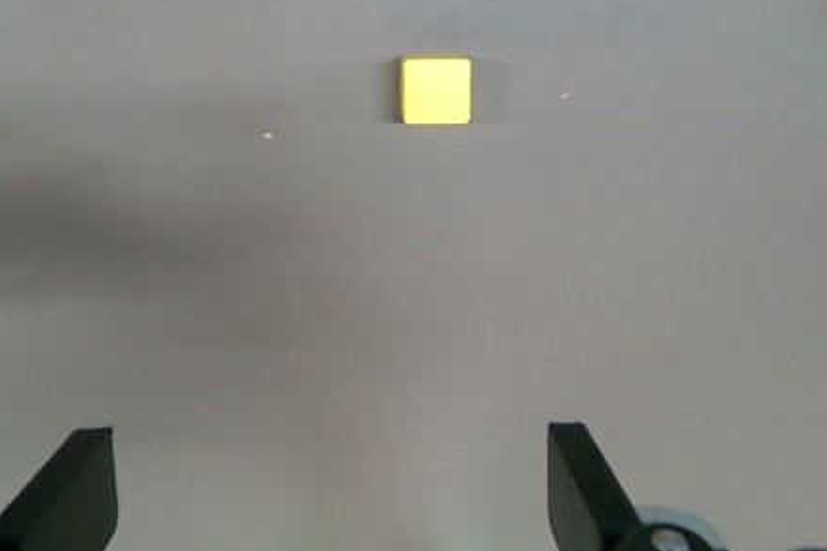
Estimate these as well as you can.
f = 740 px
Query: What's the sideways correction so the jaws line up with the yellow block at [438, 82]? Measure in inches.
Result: right: 2.3 inches
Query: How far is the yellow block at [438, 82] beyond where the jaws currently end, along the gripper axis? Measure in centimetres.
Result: 41.0 centimetres
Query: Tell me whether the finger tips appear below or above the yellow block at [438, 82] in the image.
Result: below
